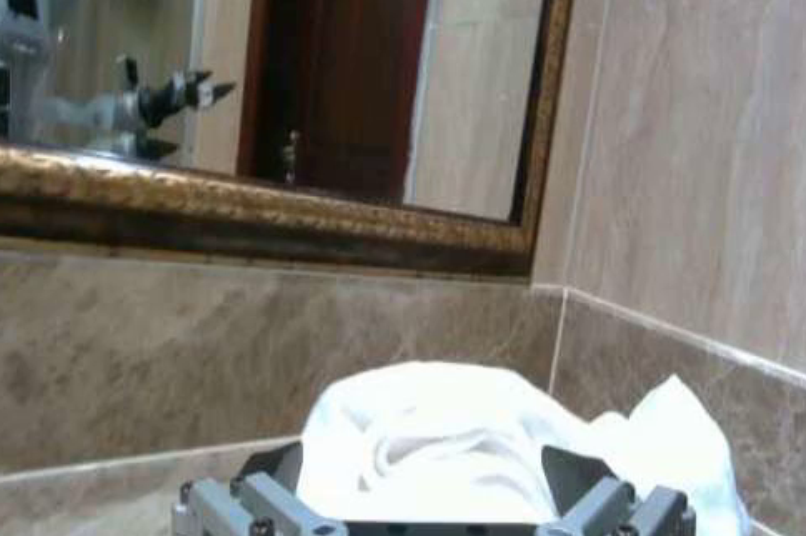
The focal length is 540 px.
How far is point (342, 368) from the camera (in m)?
0.523
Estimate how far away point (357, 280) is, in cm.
52.1
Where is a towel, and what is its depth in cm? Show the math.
Pixel: (507, 443)
Edges: (309, 411), (737, 488)
Apparent span = sqrt((737 - 309)^2 + (488 - 411)^2) = 435 px
Actual span ≈ 33.1 cm
Distance from the camera = focal length * actual span / apparent span = 540 * 33.1 / 435 = 41.1 cm
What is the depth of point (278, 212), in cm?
45.5
